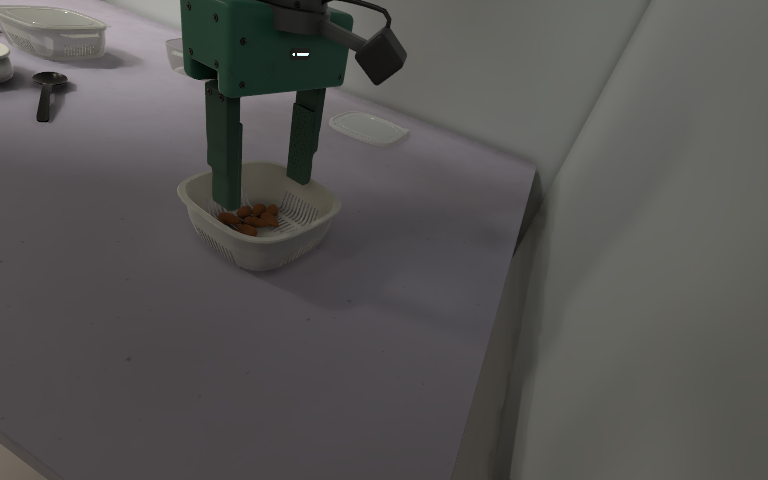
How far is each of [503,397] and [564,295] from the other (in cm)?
11.9

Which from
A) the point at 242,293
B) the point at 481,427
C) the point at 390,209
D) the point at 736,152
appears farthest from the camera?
the point at 390,209

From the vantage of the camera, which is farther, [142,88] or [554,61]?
[554,61]

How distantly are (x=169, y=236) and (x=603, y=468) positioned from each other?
0.34 metres

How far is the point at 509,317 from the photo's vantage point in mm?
533

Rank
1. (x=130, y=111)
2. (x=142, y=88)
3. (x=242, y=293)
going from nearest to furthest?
(x=242, y=293) → (x=130, y=111) → (x=142, y=88)

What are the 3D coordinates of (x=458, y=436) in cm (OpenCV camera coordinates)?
(4.7, 12.5, 24.6)

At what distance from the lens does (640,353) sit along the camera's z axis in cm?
16.9

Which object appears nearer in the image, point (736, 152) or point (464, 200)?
point (736, 152)

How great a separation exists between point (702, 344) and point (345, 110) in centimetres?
66.7

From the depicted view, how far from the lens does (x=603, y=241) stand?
0.938ft

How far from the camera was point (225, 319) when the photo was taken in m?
0.28

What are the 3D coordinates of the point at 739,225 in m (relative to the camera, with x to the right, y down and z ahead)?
(0.131, -0.005, 0.142)

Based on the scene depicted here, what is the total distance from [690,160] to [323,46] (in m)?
0.24

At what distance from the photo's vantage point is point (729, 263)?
0.14 meters

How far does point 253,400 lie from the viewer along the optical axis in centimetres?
23.4

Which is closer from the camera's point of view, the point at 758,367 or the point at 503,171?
the point at 758,367

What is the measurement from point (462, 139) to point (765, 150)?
61.0cm

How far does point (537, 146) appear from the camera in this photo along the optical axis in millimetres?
709

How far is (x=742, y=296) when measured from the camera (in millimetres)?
125

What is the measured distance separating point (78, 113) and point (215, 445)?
46.4cm

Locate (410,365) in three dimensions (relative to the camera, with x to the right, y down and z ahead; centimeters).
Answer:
(1.9, 9.1, 28.2)

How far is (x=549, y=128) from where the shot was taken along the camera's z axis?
2.256 ft
